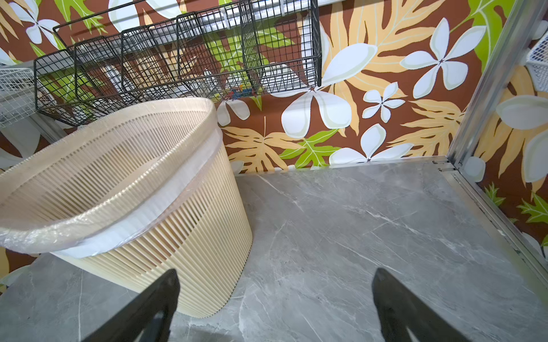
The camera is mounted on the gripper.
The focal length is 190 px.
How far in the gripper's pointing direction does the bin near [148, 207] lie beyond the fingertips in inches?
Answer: 3.6
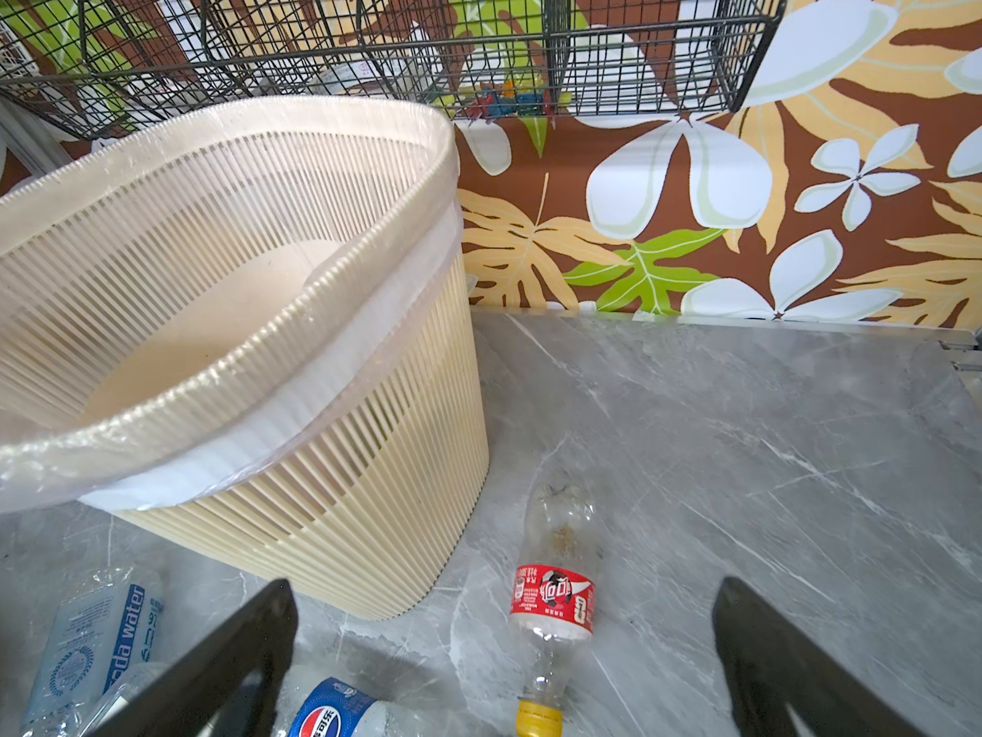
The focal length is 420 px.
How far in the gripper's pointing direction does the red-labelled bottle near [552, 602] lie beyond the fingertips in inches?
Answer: 5.1
